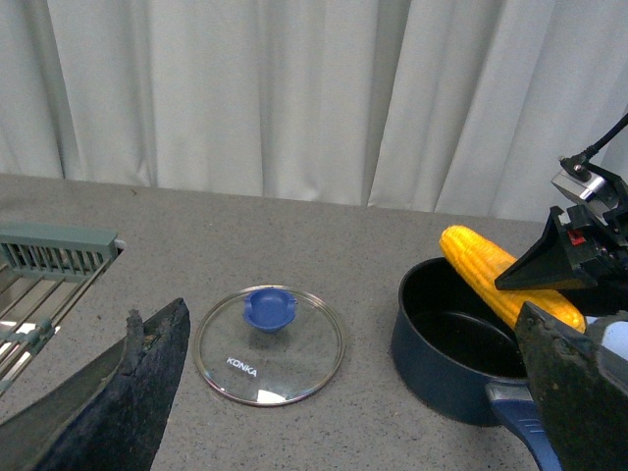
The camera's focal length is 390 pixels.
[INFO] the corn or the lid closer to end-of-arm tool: The corn.
